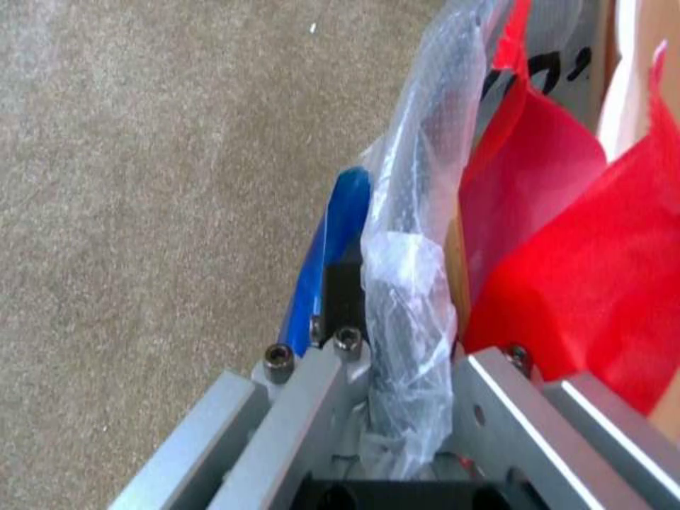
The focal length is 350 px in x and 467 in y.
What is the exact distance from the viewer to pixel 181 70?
379mm

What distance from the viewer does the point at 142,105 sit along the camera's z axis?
1.187ft

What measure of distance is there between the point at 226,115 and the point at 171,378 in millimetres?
213

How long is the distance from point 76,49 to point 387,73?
34.4 centimetres

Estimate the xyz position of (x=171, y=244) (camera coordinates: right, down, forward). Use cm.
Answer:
(-16.5, -1.0, 34.0)

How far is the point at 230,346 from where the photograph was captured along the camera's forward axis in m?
0.332

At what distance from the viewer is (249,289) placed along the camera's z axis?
34.6 centimetres

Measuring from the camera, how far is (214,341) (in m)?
0.330

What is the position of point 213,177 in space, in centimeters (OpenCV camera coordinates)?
(-13.1, -6.3, 36.2)

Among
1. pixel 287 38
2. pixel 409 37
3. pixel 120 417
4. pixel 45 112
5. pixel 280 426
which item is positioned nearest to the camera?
pixel 280 426

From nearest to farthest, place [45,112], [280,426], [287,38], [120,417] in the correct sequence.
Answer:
[280,426]
[120,417]
[45,112]
[287,38]

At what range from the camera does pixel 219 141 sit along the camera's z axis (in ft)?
1.218

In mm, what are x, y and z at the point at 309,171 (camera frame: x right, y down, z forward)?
(-31, -72, 384)

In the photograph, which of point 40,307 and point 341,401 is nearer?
point 341,401

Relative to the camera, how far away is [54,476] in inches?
11.20

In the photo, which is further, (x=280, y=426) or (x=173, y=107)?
(x=173, y=107)

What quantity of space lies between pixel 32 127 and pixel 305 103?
27.2 cm

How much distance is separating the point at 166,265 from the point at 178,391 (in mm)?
91

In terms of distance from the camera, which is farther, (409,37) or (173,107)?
(409,37)

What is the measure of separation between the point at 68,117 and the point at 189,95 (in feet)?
0.383

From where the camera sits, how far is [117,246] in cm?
33.0

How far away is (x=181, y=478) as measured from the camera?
6.2cm

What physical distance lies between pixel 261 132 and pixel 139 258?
0.158m
